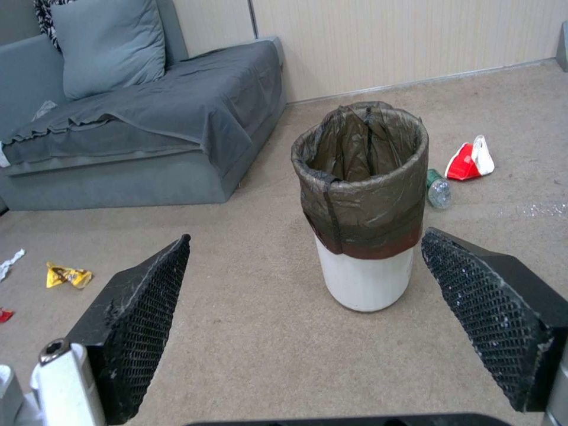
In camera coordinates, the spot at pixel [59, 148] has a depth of 1153 millimeters.
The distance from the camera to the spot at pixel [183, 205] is 1157 millimeters.
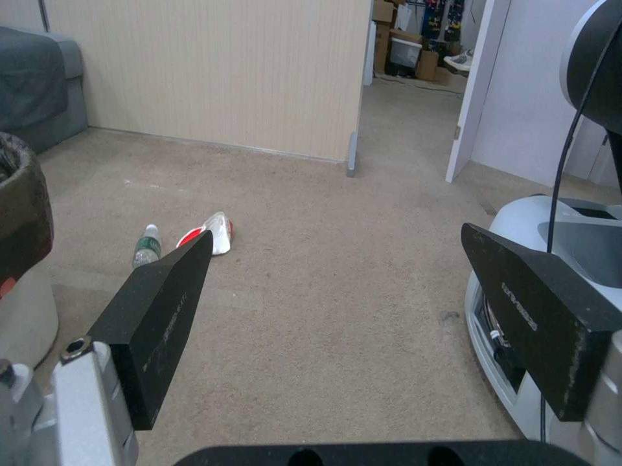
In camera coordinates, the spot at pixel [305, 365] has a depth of 632 millimeters.
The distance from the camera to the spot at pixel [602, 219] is 649 millimeters.
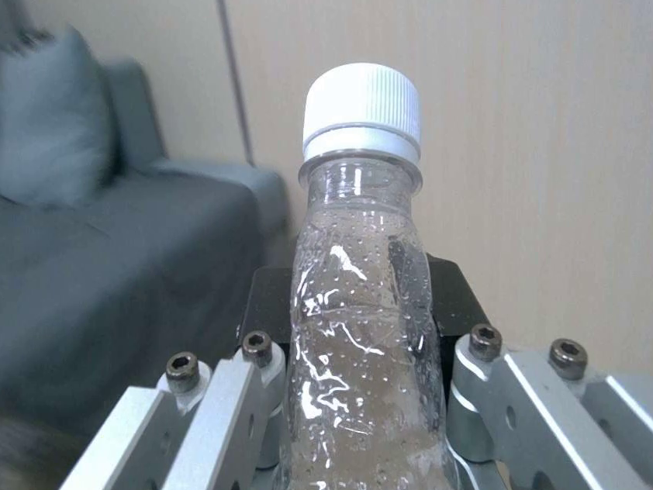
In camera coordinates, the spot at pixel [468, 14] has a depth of 603 millimeters.
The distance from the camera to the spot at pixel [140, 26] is 1113 millimeters.
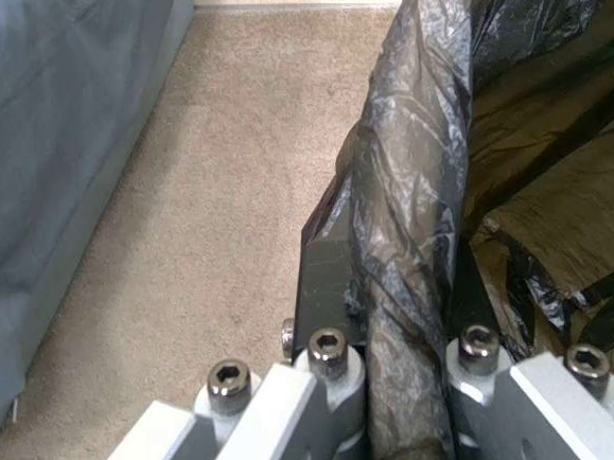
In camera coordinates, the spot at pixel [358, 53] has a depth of 940 millimeters.
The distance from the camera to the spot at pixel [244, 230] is 742 millimeters.
